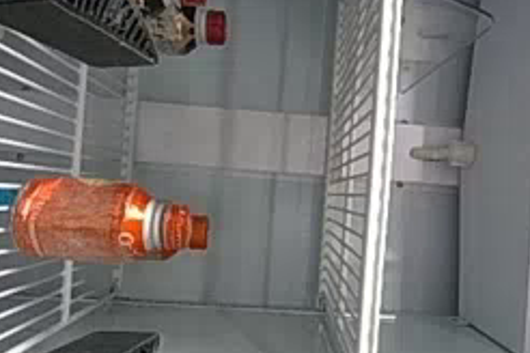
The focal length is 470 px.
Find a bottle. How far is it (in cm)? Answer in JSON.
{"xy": [82, 220], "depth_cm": 36.4}
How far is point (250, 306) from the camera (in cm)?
63.7
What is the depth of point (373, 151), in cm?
33.2
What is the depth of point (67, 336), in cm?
47.5
